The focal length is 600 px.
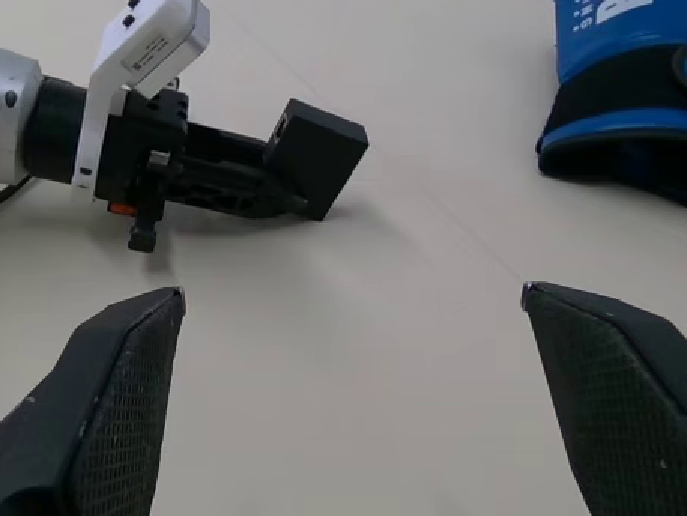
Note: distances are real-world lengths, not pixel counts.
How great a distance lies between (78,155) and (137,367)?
0.658 ft

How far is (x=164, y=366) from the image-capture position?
90 millimetres

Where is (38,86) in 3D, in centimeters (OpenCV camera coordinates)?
(-13.3, -7.5, 24.7)

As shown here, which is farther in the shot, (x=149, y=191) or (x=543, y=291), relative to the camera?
(x=149, y=191)

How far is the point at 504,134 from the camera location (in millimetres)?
421

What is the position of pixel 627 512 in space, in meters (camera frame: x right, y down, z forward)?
(0.035, 0.031, 0.076)

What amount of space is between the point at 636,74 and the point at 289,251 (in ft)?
0.797

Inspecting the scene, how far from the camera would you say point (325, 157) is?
0.957 ft

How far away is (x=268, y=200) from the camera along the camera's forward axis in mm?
293

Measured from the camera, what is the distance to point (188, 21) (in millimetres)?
218

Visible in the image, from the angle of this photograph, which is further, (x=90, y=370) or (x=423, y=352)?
(x=423, y=352)

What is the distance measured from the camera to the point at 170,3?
0.212 metres

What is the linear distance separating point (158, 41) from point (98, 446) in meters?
0.194

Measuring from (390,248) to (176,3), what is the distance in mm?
154

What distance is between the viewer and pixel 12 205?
0.937ft

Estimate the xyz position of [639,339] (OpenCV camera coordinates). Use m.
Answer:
(0.037, 0.010, 0.077)

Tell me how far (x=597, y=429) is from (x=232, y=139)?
236 mm

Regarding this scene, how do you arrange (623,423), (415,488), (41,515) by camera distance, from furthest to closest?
1. (415,488)
2. (623,423)
3. (41,515)

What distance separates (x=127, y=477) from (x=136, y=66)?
0.637 feet

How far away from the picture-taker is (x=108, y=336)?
74 millimetres

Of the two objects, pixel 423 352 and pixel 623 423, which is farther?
pixel 423 352

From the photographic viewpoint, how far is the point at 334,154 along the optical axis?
291 mm

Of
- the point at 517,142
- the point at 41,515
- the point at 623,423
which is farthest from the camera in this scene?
the point at 517,142
